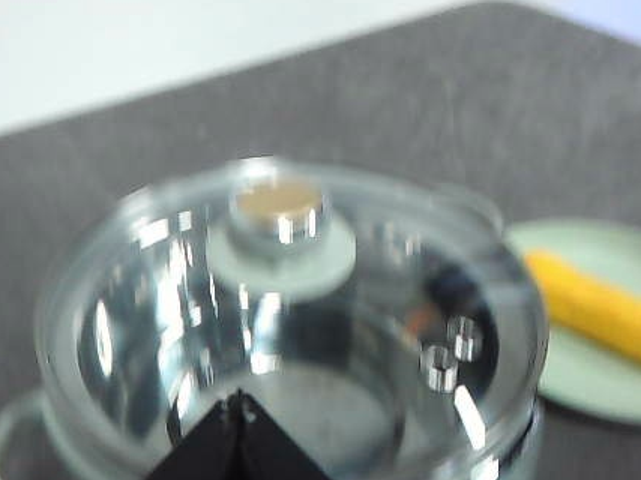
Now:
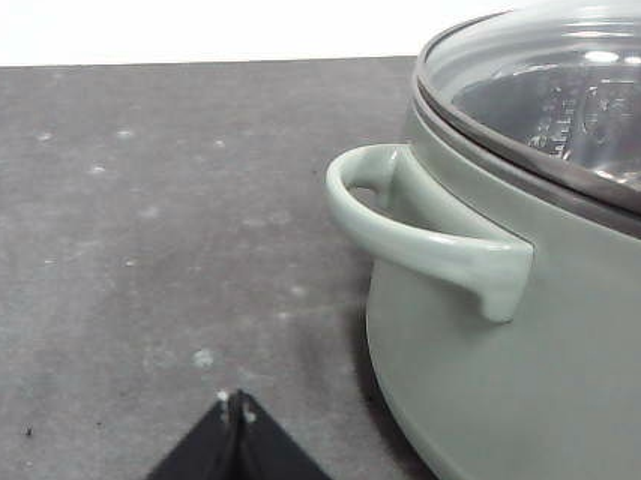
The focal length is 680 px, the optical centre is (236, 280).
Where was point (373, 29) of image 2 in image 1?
[43, 94]
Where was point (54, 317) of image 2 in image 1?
out of view
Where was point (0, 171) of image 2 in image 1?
out of view
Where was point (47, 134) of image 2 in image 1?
out of view
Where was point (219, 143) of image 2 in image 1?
out of view
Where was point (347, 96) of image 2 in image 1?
[34, 178]
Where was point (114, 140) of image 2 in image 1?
out of view
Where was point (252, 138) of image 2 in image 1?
out of view
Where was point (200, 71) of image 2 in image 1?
out of view
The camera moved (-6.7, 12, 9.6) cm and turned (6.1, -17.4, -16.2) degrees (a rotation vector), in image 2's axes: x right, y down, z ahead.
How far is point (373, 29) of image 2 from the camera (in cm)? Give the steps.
Match in image 1: (43, 94)
Lens distortion: small
Without the rotation = (43, 94) rotated by (-6.1, 17.4, 16.2) degrees = (300, 158)
Parallax in y = 158 − 29 = 129 px
Pixels from centre = 158 − 280 = -122 px
Depth = (focal length × move down − pixels from centre × move ahead) ÷ parallax = (680 × 12 − (-122) × 9.6) ÷ 129 = (8160 − (-1171.2)) ÷ 129 = 9331.2 ÷ 129 = 72.3 cm
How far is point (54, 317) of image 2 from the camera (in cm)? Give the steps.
Match in image 1: out of view, so can't triangulate
Depth by eye ≈ 34.9 cm
